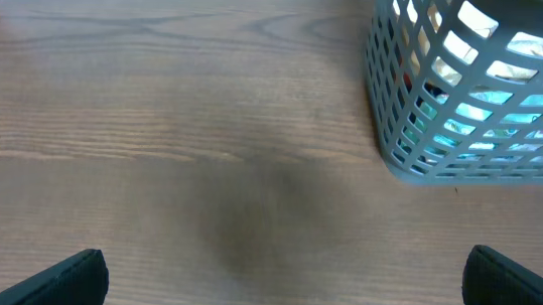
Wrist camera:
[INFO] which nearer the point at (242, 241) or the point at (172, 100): The point at (242, 241).
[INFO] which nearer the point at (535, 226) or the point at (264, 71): The point at (535, 226).
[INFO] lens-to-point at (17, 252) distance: 34.9 cm.
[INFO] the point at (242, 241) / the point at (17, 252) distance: 25.0 cm.
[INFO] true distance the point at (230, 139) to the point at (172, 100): 10.8 cm.
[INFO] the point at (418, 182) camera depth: 39.5 cm.
